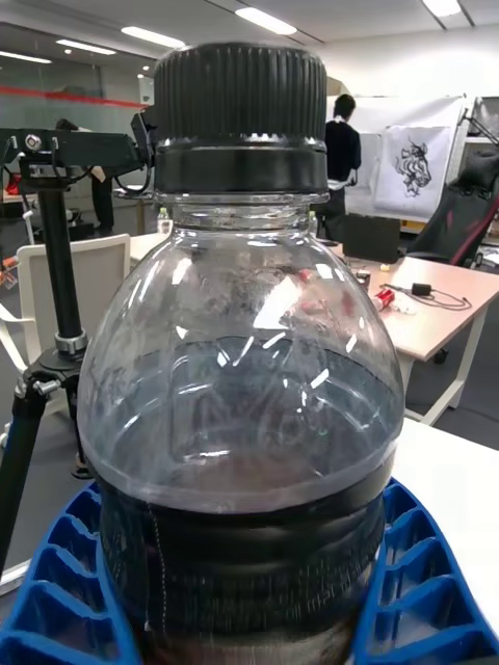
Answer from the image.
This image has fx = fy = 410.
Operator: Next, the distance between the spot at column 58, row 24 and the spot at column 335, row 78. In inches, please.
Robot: 158.6
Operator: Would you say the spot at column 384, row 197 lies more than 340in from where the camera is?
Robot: nope
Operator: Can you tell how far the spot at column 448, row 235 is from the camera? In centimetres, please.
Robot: 255.1
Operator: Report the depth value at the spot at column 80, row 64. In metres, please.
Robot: 6.178
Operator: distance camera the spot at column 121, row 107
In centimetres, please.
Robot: 667.0
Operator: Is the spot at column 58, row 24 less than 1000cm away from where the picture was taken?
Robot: yep
